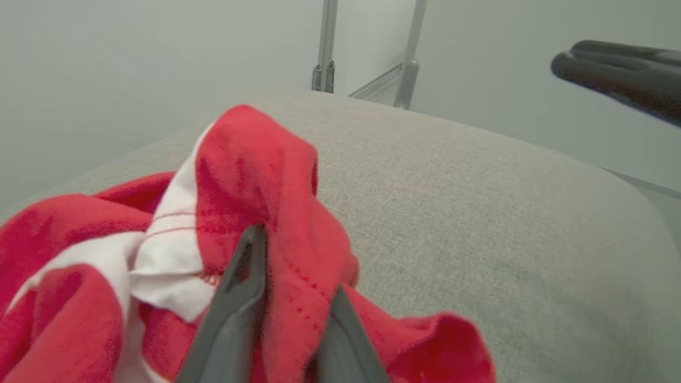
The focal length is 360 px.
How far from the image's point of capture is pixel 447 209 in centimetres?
33.5

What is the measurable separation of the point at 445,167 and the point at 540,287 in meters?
0.163

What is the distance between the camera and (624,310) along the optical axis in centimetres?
26.7

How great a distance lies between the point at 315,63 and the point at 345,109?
701 mm

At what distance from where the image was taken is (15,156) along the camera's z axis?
49.7 cm

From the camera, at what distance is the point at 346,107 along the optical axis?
53.9 centimetres

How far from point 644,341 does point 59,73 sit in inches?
29.33

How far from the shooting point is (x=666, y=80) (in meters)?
0.130

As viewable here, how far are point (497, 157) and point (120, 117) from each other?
63.0 centimetres

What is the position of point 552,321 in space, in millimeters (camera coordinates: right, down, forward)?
(136, 84, 248)

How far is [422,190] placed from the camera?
0.359 metres

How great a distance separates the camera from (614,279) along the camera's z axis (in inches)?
11.47

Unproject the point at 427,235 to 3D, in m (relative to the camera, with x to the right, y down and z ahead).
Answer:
(0.068, 0.035, 0.301)

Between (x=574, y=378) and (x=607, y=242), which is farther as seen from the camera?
(x=607, y=242)

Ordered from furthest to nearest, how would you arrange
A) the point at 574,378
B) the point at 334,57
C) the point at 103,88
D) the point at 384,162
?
the point at 334,57 → the point at 103,88 → the point at 384,162 → the point at 574,378

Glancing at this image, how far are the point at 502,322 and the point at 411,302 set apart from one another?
0.192 feet

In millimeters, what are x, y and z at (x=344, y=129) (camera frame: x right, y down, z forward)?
(5, -77, 465)

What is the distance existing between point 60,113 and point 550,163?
0.703 m

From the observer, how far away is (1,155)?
1.569 ft

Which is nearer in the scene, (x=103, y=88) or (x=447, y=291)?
(x=447, y=291)

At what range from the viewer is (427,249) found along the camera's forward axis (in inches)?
11.20

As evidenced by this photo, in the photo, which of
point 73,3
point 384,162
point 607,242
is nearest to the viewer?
point 607,242
